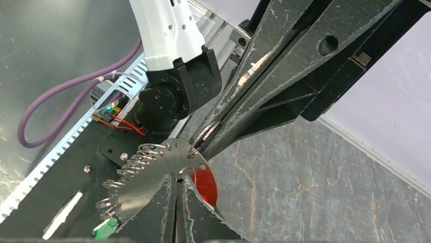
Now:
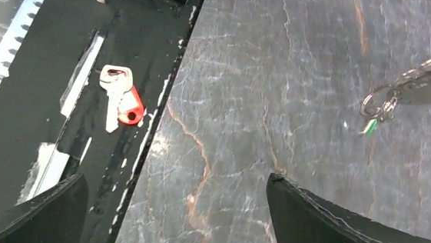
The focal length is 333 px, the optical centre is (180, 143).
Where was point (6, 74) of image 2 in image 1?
[16, 207]
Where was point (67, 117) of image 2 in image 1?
[45, 241]
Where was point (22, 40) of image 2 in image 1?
[32, 187]
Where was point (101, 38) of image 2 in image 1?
[80, 194]
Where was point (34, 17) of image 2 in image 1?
[43, 174]
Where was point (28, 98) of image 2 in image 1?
[24, 225]
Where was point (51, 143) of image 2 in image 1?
out of view
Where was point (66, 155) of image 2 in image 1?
out of view
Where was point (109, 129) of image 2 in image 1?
out of view
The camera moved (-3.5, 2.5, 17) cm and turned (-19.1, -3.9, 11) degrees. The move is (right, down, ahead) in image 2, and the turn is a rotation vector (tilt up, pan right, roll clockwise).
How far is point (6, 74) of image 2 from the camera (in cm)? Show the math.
Same point in image 1: (16, 207)
Lens distortion: small
Corrected for the turn = (16, 207) rotated by (19.1, 3.9, -11) degrees = (50, 122)
Parallax in y = 122 - 74 = 48 px
Pixels from centre = 122 - 143 = -21 px
Depth = (focal length * move down - pixels from centre * move ahead) / parallax = (333 * 2.5 - (-21) * 17) / 48 = (832.5 - (-357)) / 48 = 1189.5 / 48 = 24.8 cm
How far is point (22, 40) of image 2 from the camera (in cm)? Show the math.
Same point in image 1: (32, 187)
Lens distortion: small
Corrected for the turn = (32, 187) rotated by (19.1, 3.9, -11) degrees = (59, 101)
Parallax in y = 101 - 40 = 61 px
Pixels from centre = 101 - 143 = -42 px
Depth = (focal length * move down - pixels from centre * move ahead) / parallax = (333 * 2.5 - (-42) * 17) / 61 = (832.5 - (-714)) / 61 = 1546.5 / 61 = 25.4 cm
